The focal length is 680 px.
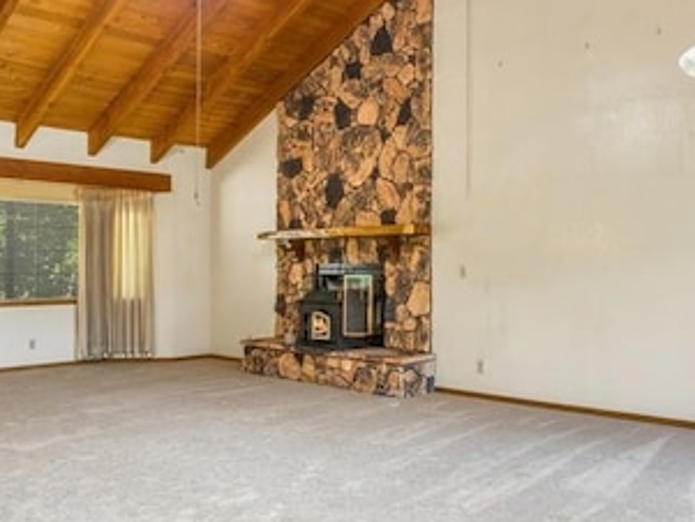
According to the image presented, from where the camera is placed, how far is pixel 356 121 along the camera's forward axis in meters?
7.58

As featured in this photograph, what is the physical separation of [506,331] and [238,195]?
4.45 metres

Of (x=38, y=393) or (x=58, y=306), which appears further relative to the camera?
(x=58, y=306)

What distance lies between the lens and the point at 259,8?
7.05 meters

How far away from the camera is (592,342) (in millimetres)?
5399

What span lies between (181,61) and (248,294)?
294 centimetres

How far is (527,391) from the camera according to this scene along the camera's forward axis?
585cm

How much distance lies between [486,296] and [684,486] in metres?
2.88

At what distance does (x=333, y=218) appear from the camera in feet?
25.6

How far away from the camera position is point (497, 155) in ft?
20.1

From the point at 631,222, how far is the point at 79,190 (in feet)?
21.2

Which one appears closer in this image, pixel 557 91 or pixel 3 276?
pixel 557 91

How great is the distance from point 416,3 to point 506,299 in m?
3.14

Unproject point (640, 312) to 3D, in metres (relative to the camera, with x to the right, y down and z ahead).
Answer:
(2.31, 0.41, 5.10)

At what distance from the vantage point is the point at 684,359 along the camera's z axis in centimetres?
484

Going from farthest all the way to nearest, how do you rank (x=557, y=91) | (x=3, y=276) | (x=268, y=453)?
(x=3, y=276) → (x=557, y=91) → (x=268, y=453)

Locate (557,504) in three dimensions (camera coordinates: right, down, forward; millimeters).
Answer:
(1086, 1252, 3355)

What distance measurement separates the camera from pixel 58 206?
348 inches

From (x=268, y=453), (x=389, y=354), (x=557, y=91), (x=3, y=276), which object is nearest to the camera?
(x=268, y=453)

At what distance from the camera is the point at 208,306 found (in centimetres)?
962

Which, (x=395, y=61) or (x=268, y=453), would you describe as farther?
(x=395, y=61)

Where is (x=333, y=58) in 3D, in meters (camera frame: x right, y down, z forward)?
(-0.11, -2.27, 7.90)

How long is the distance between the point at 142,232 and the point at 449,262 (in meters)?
4.32
